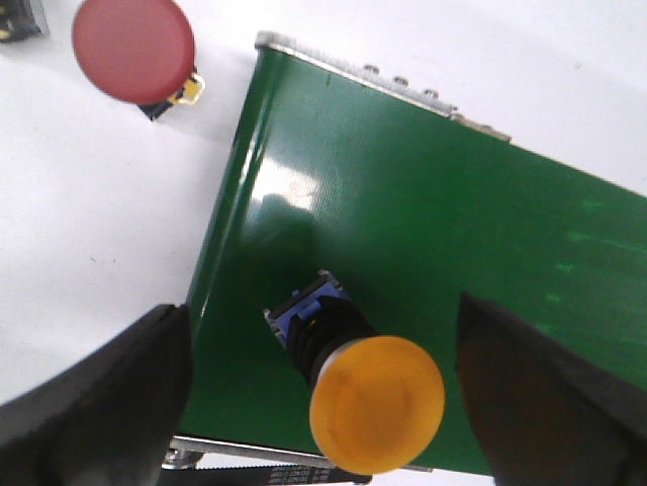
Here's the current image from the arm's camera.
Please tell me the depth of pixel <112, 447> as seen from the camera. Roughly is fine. Approximately 8 centimeters
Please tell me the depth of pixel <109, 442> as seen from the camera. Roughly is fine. Approximately 8 centimeters
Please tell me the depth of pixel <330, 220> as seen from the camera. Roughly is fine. Approximately 20 centimeters
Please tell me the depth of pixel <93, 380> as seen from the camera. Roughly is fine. Approximately 8 centimeters
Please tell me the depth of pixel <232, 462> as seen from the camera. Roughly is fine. Approximately 21 centimeters
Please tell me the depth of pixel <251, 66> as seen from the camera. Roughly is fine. Approximately 25 centimeters
